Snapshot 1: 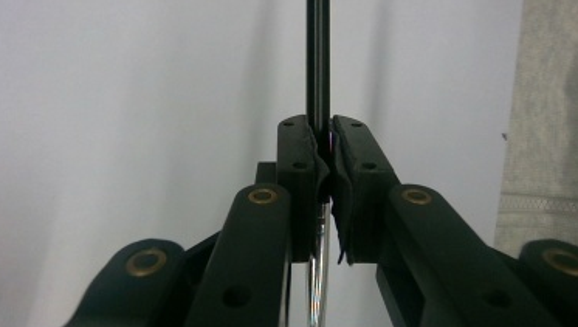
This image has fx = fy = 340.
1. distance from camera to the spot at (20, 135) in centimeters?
17.7cm
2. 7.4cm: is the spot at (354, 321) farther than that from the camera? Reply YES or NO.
YES
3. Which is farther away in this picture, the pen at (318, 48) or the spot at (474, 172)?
the spot at (474, 172)
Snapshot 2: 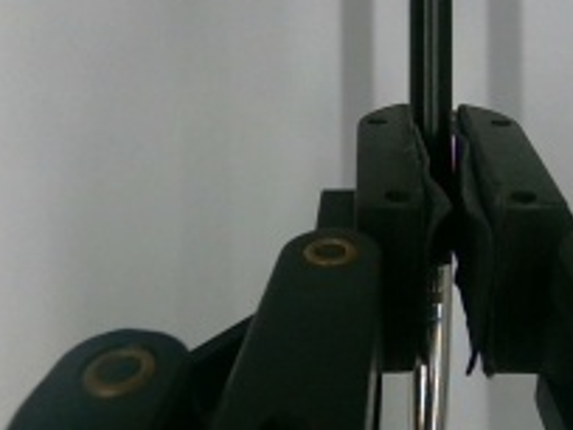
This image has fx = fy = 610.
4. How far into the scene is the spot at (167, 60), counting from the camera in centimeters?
15.4cm
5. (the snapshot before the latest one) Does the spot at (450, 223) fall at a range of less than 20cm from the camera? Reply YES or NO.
YES
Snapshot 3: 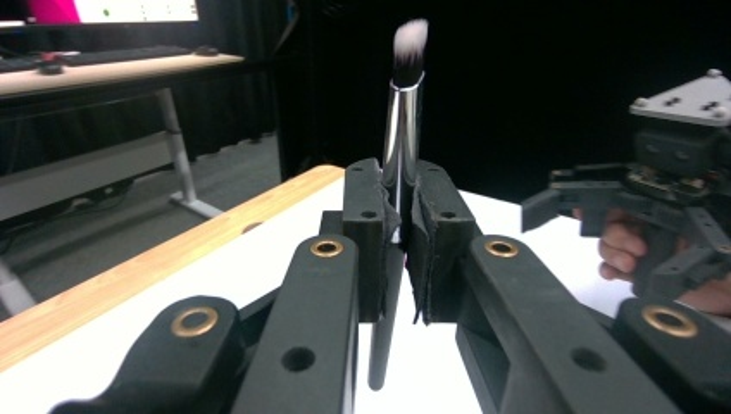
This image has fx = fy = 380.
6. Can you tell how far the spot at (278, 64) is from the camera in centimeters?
135.9cm
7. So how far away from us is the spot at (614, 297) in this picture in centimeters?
39.1cm
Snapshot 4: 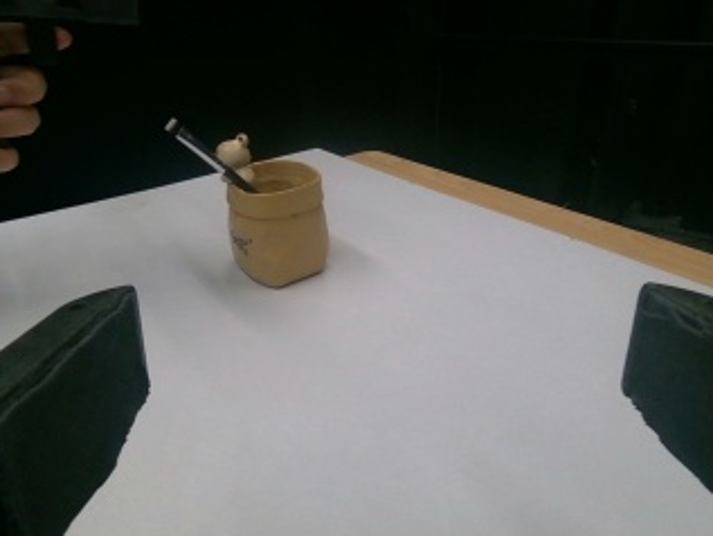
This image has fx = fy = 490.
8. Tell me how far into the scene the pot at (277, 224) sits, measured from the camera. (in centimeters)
34.6cm
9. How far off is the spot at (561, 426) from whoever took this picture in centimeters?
24.6cm
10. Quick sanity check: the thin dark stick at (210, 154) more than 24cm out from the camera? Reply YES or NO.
YES
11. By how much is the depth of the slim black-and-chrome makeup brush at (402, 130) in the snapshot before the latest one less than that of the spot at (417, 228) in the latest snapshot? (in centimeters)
35.8cm
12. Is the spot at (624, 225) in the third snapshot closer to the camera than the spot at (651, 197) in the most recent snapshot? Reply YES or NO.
YES
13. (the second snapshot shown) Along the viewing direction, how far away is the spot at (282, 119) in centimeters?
15.0cm
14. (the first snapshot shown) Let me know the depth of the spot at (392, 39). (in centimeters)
17.9cm
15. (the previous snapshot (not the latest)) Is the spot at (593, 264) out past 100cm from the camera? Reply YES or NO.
NO
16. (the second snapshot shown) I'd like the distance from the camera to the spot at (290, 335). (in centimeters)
6.4cm
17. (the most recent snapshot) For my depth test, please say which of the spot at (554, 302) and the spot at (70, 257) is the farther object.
the spot at (70, 257)
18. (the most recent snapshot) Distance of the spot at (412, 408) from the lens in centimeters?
26.0cm
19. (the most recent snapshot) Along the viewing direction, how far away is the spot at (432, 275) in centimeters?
38.2cm
